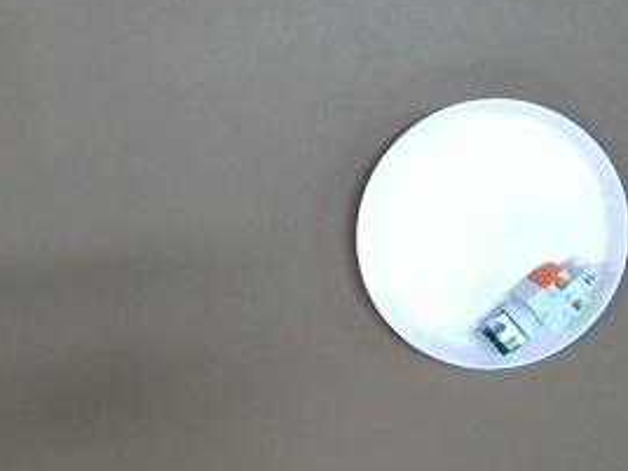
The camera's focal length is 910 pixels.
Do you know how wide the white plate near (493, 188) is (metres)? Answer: about 0.185 m
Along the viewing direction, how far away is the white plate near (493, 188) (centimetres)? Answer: about 62.3 cm
